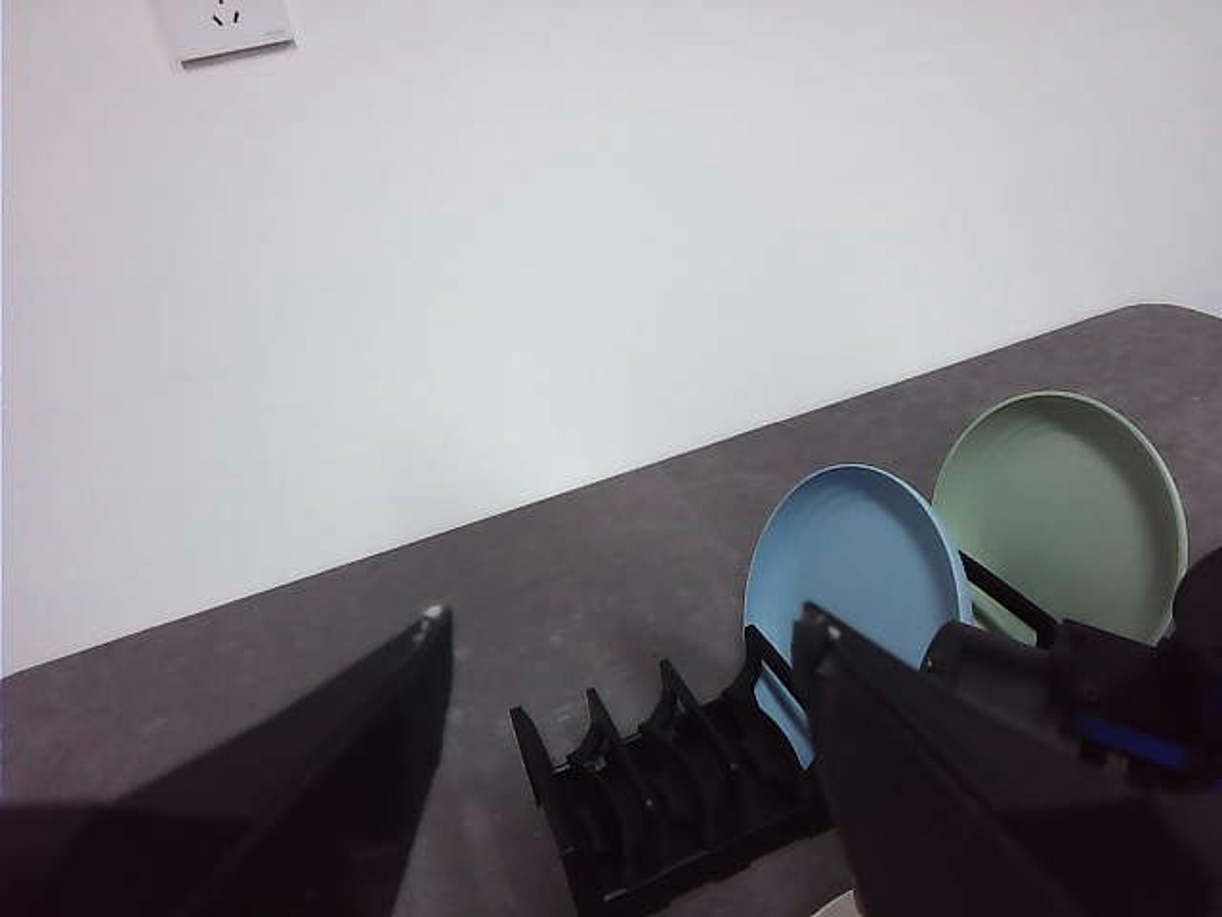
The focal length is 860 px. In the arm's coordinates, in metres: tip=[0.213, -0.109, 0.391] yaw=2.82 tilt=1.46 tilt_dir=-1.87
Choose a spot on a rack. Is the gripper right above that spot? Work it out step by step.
Rack: at (650, 805)
Where the gripper would land: below the image
Error right in the image ≈ -0.034 m
Error up in the image ≈ 0.266 m
Image right, in the arm's axes = (cos(yaw), sin(yaw)) = (cos(2.82), sin(2.82)) = (-0.949, 0.316)
Image up, in the arm's axes = (-sin(yaw), cos(yaw)) = (-0.316, -0.949)
Move = error right · image right + error up · image up = -0.034 · (-0.949, 0.316) + 0.266 · (-0.316, -0.949) = (-0.052, -0.263) m
Target = tip + move = (0.213, -0.109) + (-0.052, -0.263) = (0.161, -0.372) m
Distance to move = √((-0.052)² + (-0.263)²) = 0.268 m
Lined up (within 0.02 m)? 0.268 ≥ 0.02, so no
